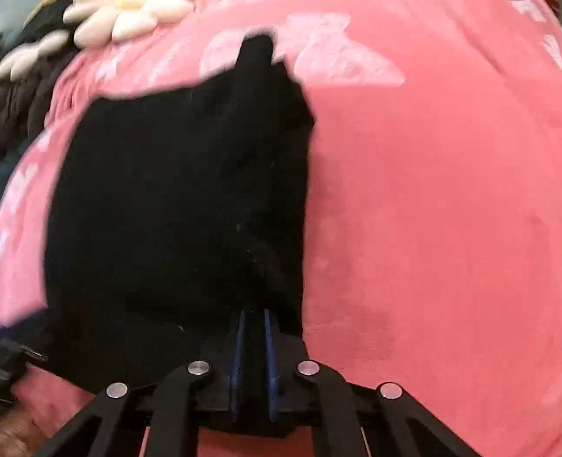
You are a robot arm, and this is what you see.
Depth comparison between the point at [286, 297] and the point at [89, 150]: which is farther? -> The point at [89, 150].
Which would the camera see as farther away: the point at [228, 31] or the point at [368, 51]? -> The point at [228, 31].
Give me the range from the camera to the point at [237, 52]. -> 27.3 cm.
Depth reading at the point at [30, 263]? -> 19.9 cm.
Not the pixel distance, the real one: how far is the point at [237, 52] from the point at [89, 150]? -> 20.7 cm.
What's the depth to the point at [180, 53]? -> 33.4 cm.
